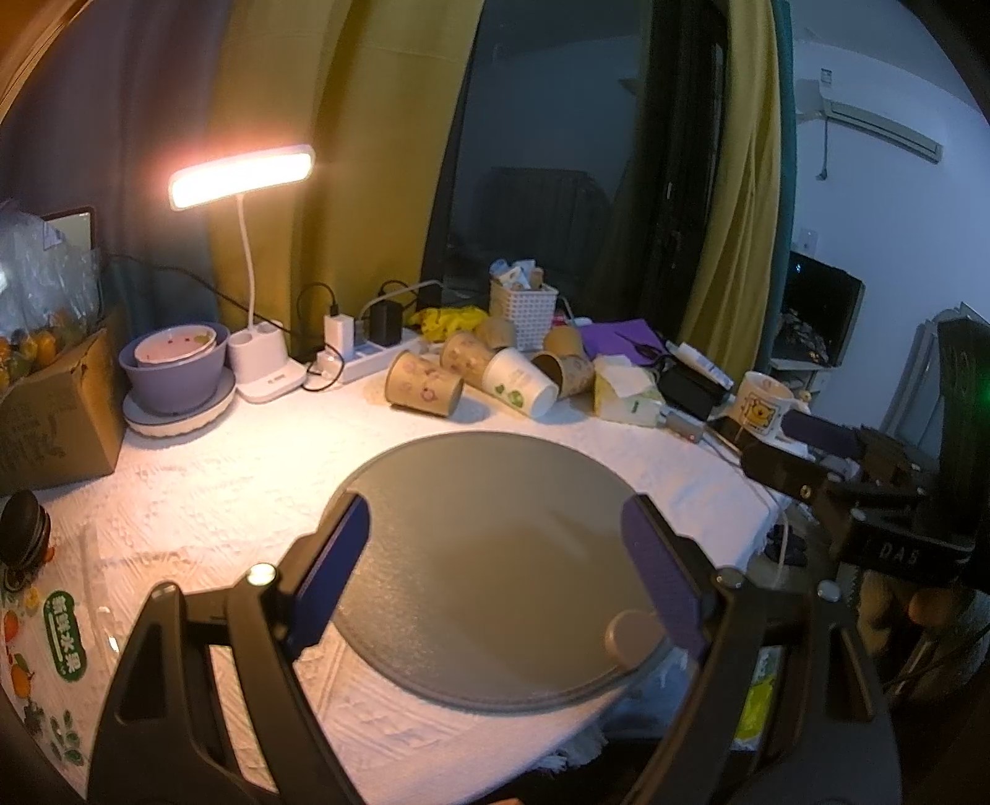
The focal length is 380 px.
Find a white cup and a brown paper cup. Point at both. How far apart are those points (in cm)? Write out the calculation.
White cup: pixel (510, 378), depth ≈ 48.2 cm
Brown paper cup: pixel (417, 384), depth ≈ 44.5 cm
Difference in the image plane ≈ 11.2 cm
Depth difference = 48.2 − 44.5 = 3.7 cm
Distance = √(difference in the image plane² + depth difference²) = √(11.2² + 3.7²) = 11.8 cm
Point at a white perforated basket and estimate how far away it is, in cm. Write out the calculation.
Pixel: (527, 308)
Opposite edges: (491, 314), (552, 318)
Span in pixels = √((552 − 491)² + (318 − 314)²) = 61 px
Actual span ≈ 11.3 cm
Depth = focal length × actual span ÷ span in pixels = 380 × 11.3 ÷ 61 = 70.4 cm
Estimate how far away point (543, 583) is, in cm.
27.0
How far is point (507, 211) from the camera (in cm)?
74.3
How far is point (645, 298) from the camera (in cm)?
115.8
